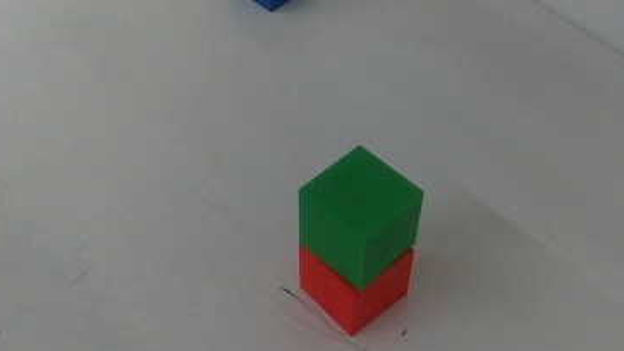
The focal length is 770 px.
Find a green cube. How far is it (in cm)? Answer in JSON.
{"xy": [361, 202], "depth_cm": 42.4}
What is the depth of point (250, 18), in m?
0.673
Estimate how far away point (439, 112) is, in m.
0.619
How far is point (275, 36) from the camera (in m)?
0.661
